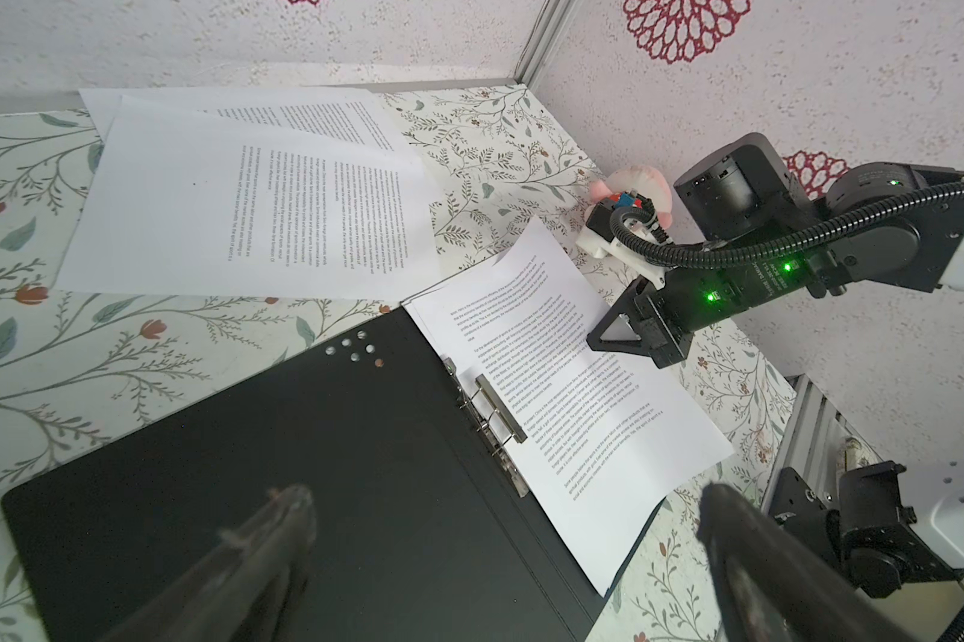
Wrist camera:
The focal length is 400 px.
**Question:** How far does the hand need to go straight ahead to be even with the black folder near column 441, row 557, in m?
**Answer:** Approx. 0.124 metres.

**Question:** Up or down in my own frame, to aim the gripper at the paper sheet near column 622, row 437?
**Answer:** Down.

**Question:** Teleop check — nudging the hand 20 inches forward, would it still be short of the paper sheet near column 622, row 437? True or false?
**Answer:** False.

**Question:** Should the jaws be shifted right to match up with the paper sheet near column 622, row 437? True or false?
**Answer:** True.

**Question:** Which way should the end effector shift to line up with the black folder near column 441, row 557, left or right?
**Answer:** Left.

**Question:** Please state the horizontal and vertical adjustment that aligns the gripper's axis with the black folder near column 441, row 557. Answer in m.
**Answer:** Left by 0.053 metres; down by 0.228 metres.

